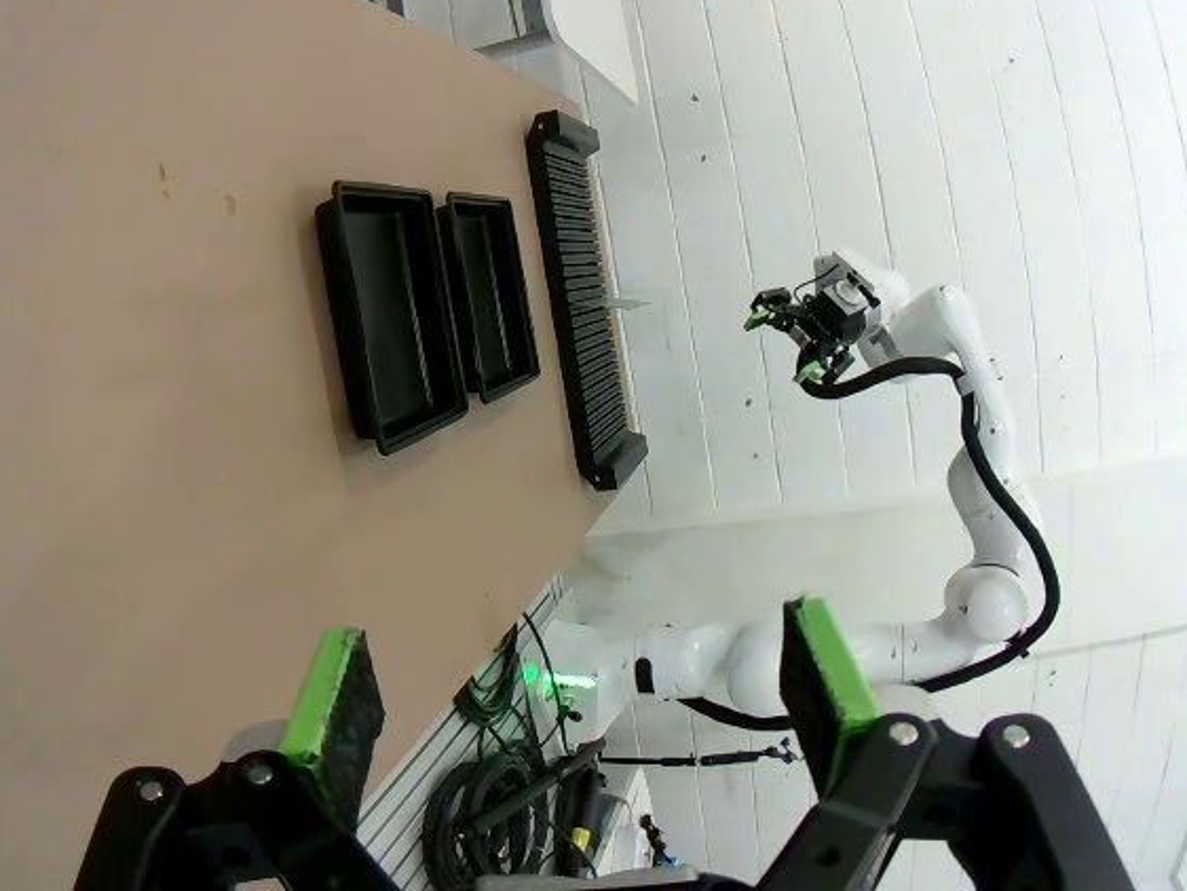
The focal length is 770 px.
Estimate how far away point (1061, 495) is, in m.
1.822
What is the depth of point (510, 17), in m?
2.136
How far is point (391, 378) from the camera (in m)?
0.573
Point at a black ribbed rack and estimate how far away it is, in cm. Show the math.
Pixel: (609, 448)
Opposite edges: (557, 112), (615, 488)
Apparent size = √((615 − 557)² + (488 − 112)²) = 380 px
Actual size ≈ 47.7 cm
Distance = focal length × actual size / apparent size = 770 × 47.7 / 380 = 96.7 cm
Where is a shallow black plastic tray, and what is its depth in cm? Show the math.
Pixel: (379, 231)
Opposite edges: (369, 185), (414, 441)
Apparent size = √((414 − 369)² + (441 − 185)²) = 260 px
Actual size ≈ 19.0 cm
Distance = focal length × actual size / apparent size = 770 × 19.0 / 260 = 56.3 cm
